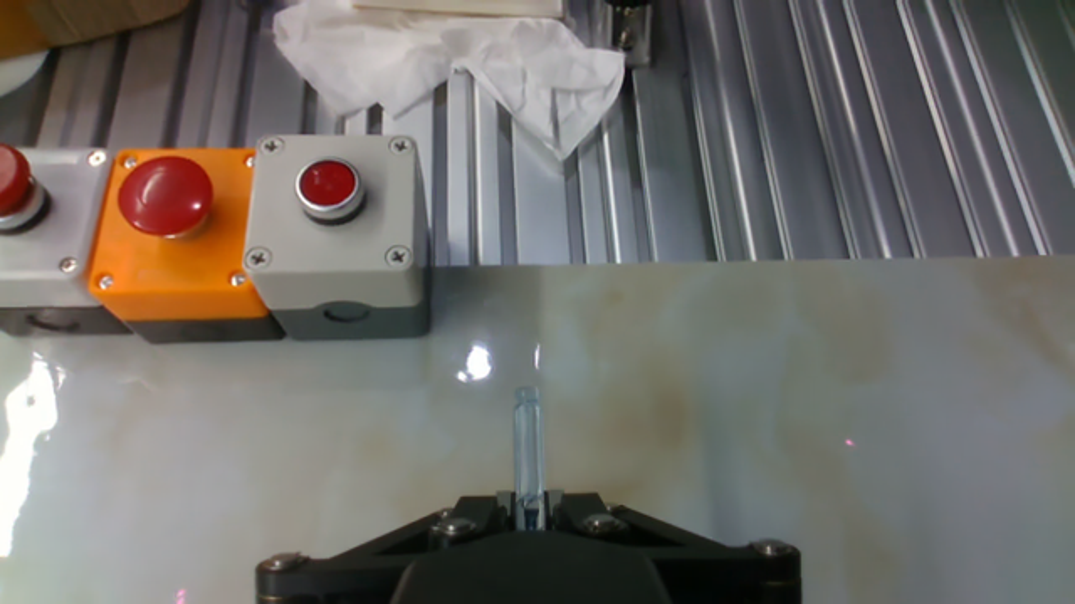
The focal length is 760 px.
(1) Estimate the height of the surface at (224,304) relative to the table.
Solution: ~5.0cm
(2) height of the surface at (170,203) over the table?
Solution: ~8.5cm
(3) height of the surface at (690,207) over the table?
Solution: ~0.0cm
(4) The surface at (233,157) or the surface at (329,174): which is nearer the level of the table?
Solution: the surface at (233,157)
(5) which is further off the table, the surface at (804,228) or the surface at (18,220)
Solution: the surface at (18,220)
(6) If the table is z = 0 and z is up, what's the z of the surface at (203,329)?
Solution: ~2.0cm
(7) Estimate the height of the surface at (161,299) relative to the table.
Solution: ~5.6cm
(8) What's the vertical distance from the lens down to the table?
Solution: ~38.6cm
